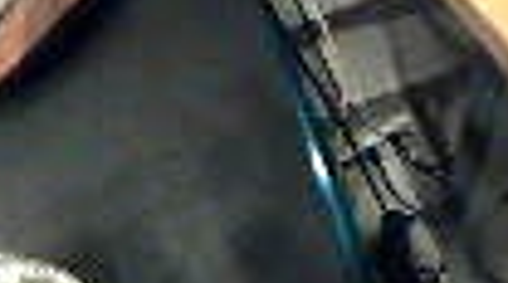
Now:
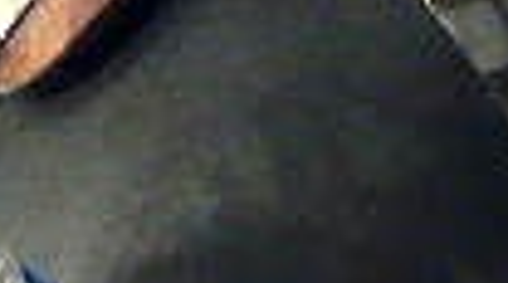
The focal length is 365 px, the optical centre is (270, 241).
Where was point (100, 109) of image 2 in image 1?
[45, 111]
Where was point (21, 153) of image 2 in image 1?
out of view
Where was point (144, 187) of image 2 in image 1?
[74, 176]
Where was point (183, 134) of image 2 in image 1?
[99, 130]
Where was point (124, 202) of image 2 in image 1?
[57, 189]
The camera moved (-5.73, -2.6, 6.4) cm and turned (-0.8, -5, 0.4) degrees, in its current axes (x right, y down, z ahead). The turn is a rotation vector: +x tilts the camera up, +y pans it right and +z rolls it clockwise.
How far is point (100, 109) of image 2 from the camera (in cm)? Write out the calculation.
Same point in image 1: (45, 111)
Lens distortion: too large to triangulate
Depth: about 24.6 cm
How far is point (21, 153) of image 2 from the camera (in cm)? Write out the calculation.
Same point in image 1: out of view, so can't triangulate
Depth: about 28.3 cm
